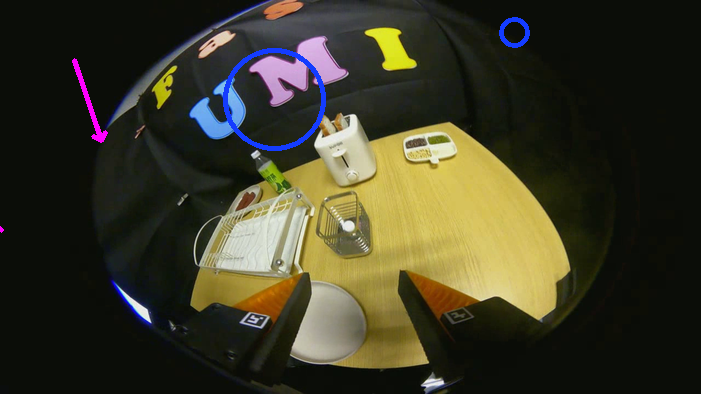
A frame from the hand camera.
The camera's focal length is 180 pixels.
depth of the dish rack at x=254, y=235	48 cm
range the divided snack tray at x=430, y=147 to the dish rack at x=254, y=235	60 cm
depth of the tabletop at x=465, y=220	28 cm
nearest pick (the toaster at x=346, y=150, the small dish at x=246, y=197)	the toaster
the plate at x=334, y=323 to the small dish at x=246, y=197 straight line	67 cm
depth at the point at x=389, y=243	31 cm
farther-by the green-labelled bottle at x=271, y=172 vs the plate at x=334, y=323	30 cm
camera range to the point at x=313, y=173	64 cm
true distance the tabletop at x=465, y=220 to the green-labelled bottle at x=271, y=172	55 cm
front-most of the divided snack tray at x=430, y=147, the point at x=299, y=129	the divided snack tray at x=430, y=147
